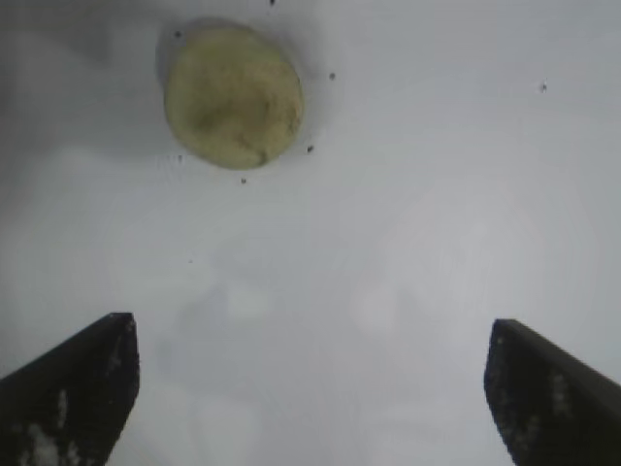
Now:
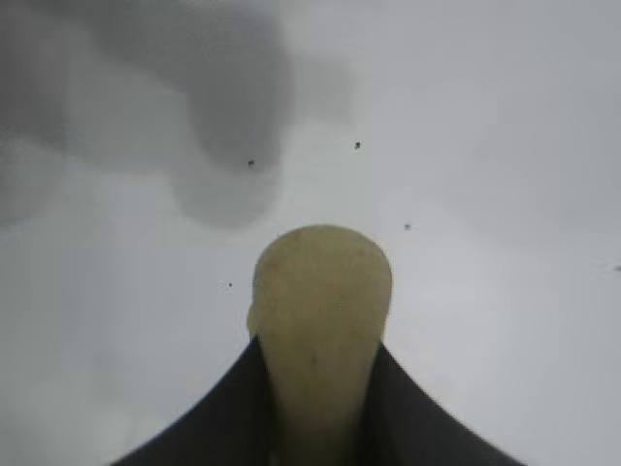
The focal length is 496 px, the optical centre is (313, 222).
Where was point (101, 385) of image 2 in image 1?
[84, 258]
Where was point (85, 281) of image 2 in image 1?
[53, 162]
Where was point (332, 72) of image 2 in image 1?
out of view
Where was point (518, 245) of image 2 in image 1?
[437, 71]
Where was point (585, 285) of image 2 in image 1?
[508, 102]
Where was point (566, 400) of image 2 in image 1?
[509, 219]
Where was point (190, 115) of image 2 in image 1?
out of view
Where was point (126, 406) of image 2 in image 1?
[110, 274]
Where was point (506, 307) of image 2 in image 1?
[435, 135]
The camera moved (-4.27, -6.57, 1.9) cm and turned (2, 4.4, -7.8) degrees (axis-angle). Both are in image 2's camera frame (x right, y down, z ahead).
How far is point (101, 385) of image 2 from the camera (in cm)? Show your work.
In image 1: (84, 258)
Lens distortion: small
With the camera's turn undone = (84, 258) rotated by (-2, -4.4, 7.8) degrees = (31, 242)
Parallax in y = 242 - 385 = -143 px
Pixels from centre = 242 - 222 = 20 px
Depth = (focal length × move down - pixels from centre × move ahead) / parallax = (496 × (-6.57) - 20 × 1.9) / (-143) = (-3258.72 - 38) / (-143) = -3296.72 / (-143) = 23.1 cm
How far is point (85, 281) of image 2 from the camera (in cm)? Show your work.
In image 1: (53, 162)
Lens distortion: small
With the camera's turn undone = (53, 162) rotated by (-2, -4.4, 7.8) degrees = (14, 139)
Parallax in y = 139 - 281 = -142 px
Pixels from centre = 139 - 222 = -83 px
Depth = (focal length × move down - pixels from centre × move ahead) / parallax = (496 × (-6.57) - (-83) × 1.9) / (-142) = (-3258.72 - (-157.7)) / (-142) = -3101.02 / (-142) = 21.8 cm
